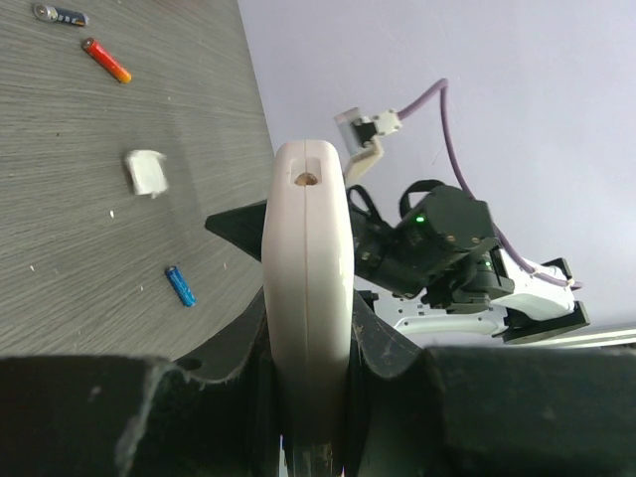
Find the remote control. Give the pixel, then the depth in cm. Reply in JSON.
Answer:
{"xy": [308, 288], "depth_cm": 7.1}

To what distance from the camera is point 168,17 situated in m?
0.435

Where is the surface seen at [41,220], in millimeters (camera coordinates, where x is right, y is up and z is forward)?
(-165, 12, 229)

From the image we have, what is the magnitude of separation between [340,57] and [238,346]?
76.7 cm

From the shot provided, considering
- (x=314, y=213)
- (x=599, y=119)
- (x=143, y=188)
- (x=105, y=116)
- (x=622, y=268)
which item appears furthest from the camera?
(x=622, y=268)

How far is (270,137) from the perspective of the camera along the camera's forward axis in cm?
79.9

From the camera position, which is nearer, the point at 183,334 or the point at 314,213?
the point at 314,213

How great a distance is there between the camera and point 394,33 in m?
0.727

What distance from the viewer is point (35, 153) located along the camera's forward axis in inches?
9.18

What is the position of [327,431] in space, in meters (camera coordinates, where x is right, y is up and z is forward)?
(0.002, -0.043, 0.087)

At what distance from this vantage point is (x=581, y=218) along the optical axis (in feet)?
2.486

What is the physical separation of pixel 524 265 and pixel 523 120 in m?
0.420

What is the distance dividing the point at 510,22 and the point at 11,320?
831mm

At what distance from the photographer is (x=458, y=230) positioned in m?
0.289

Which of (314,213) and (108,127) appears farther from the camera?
(108,127)

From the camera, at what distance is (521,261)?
431 mm

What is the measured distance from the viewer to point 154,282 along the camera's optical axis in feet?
1.066

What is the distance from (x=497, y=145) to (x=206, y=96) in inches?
21.58
